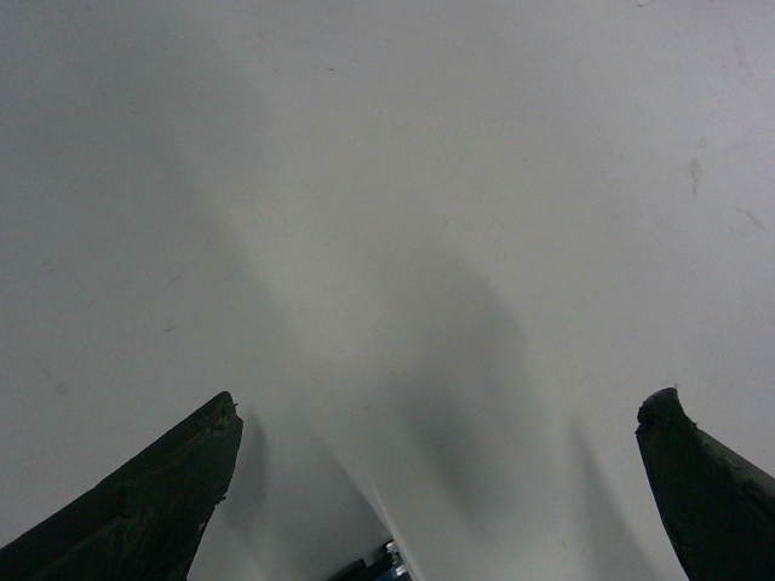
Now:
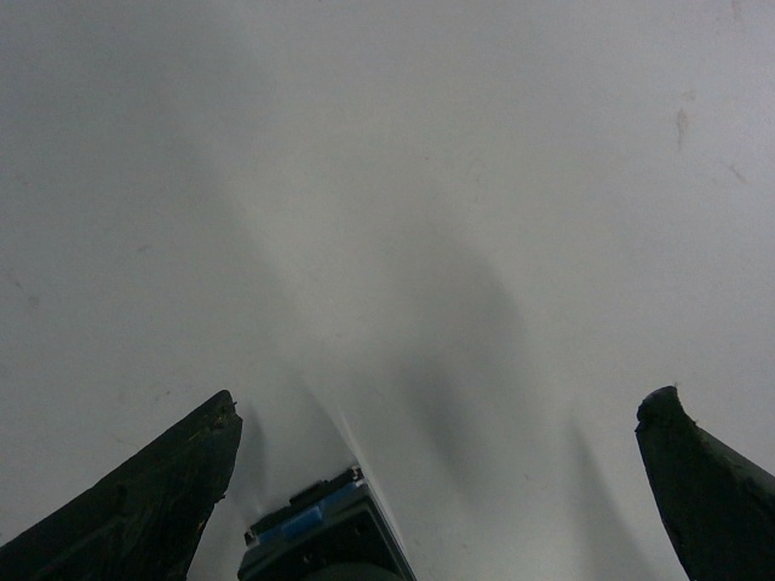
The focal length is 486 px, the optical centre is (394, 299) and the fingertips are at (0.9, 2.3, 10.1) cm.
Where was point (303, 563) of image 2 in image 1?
out of view
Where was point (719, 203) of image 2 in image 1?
[738, 249]
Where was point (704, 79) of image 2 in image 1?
[714, 127]
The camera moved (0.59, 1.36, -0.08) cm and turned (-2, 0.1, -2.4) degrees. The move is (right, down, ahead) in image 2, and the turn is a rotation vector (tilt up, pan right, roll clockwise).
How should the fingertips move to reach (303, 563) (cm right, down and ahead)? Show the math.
Match in image 1: out of view, so can't triangulate
Depth ≈ 9.8 cm
Right of the camera = (x - centre x) * depth / focal length = (303 - 394) * 9.8 / 486 = -1.8 cm
Down from the camera = (y - centre y) * depth / focal length = (563 - 299) * 9.8 / 486 = 5.3 cm
From the fingertips = (right, down, depth) - fingertips = (-1.8, 5.3, 9.8) - (0.9, 2.3, 10.1) = (-2.7, 3.0, -0.3) cm
Between the fingers? no
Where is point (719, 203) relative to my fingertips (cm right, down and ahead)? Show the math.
Match in image 1: (738, 249)
Lens distortion: small
Without the rotation = (738, 249) rotated by (2, -0.1, 2.4) degrees = (740, 246)
Disparity in y = 246 - 203 = 43 px
Pixels from centre = 246 - 299 = -53 px
Depth = (focal length * move down - pixels from centre * move ahead) / disparity = (486 * 1.36 - (-53) * (-0.08)) / 43 = (660.96 - 4.24) / 43 = 656.72 / 43 = 15.3 cm
Right of the camera = (x - centre x) * depth / focal length = (719 - 394) * 15.3 / 486 = 10.2 cm
Down from the camera = (y - centre y) * depth / focal length = (203 - 299) * 15.3 / 486 = -3.0 cm
From the fingertips = (right, down, depth) - fingertips = (10.2, -3.0, 15.3) - (0.9, 2.3, 10.1) = (9.3, -5.3, 5.2) cm
Between the fingers? no
